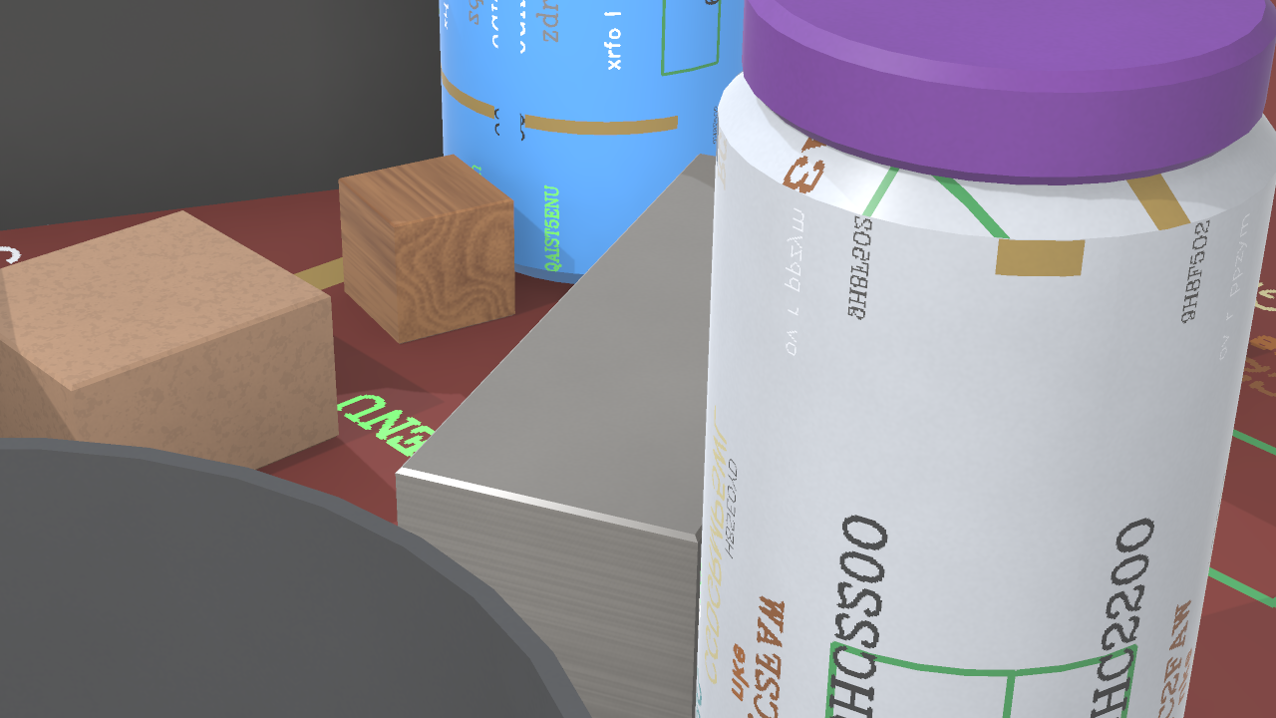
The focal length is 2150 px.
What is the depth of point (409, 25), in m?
0.582
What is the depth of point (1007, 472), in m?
0.279
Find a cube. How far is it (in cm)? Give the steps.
Location: (428, 247)
Edges: (411, 163), (447, 331)
Apparent size = √((447 - 411)² + (331 - 163)²) = 172 px
True size ≈ 4.3 cm
Distance from the camera = focal length · true size / apparent size = 2150 · 4.3 / 172 = 53.8 cm
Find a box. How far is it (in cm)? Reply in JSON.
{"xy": [166, 347], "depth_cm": 43.9}
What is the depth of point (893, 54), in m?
0.263
